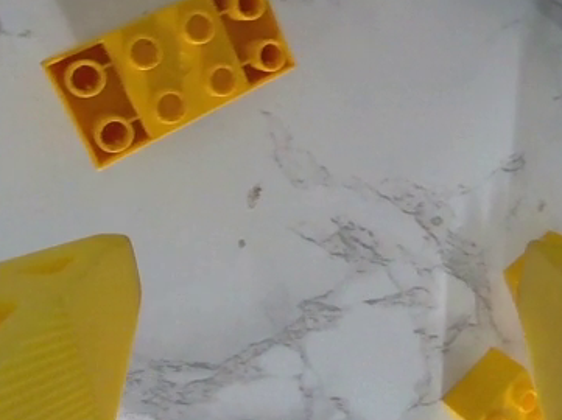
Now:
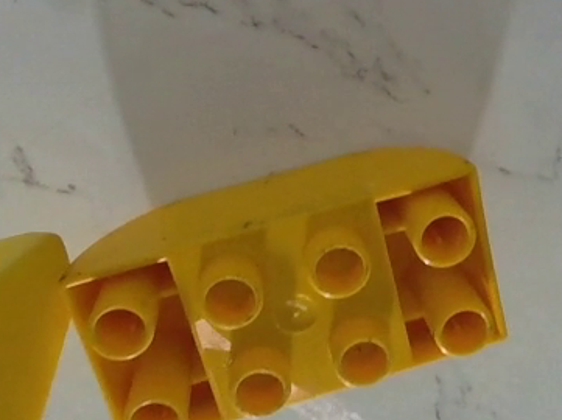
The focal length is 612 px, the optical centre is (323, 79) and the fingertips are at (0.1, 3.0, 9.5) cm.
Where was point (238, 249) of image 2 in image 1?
[143, 29]
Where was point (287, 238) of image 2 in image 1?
[168, 19]
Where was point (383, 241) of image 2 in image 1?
[220, 16]
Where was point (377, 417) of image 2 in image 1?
[241, 163]
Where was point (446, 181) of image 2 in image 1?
out of view
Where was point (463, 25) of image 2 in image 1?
out of view
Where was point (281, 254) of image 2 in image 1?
[166, 28]
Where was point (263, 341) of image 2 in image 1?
[166, 85]
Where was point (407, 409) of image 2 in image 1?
[257, 156]
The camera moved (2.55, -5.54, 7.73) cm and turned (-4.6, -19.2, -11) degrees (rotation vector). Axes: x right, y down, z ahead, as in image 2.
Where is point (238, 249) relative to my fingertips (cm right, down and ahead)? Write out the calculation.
Match in image 1: (143, 29)
Lens distortion: small
Corrected for the turn = (143, 29) rotated by (4.6, 19.2, 11) degrees = (368, -32)
Shift in y = -32 - 249 = -281 px
Pixels from centre = -32 - 79 = -111 px
Depth = (focal length * move down - pixels from centre * move ahead) / shift = (612 * (-5.54) - (-111) * 7.73) / (-281) = (-3390.48 - (-858.03)) / (-281) = -2532.45 / (-281) = 9.0 cm
Right of the camera = (x - centre x) * depth / focal length = (238 - 323) * 9.0 / 612 = -1.2 cm
Down from the camera = (y - centre y) * depth / focal length = (249 - 79) * 9.0 / 612 = 2.5 cm
From the fingertips = (right, down, depth) - fingertips = (-1.2, 2.5, 9.0) - (0.1, 3.0, 9.5) = (-1.3, -0.5, -0.5) cm
Between the fingers? yes
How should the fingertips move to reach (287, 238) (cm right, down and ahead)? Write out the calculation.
Match in image 1: (168, 19)
Lens distortion: small
Corrected for the turn = (168, 19) rotated by (4.6, 19.2, 11) degrees = (393, -38)
Shift in y = -38 - 238 = -276 px
Pixels from centre = -38 - 79 = -117 px
Depth = (focal length * move down - pixels from centre * move ahead) / shift = (612 * (-5.54) - (-117) * 7.73) / (-276) = (-3390.48 - (-904.41)) / (-276) = -2486.07 / (-276) = 9.0 cm
Right of the camera = (x - centre x) * depth / focal length = (287 - 323) * 9.0 / 612 = -0.5 cm
Down from the camera = (y - centre y) * depth / focal length = (238 - 79) * 9.0 / 612 = 2.3 cm
From the fingertips = (right, down, depth) - fingertips = (-0.5, 2.3, 9.0) - (0.1, 3.0, 9.5) = (-0.6, -0.7, -0.5) cm
Between the fingers? yes
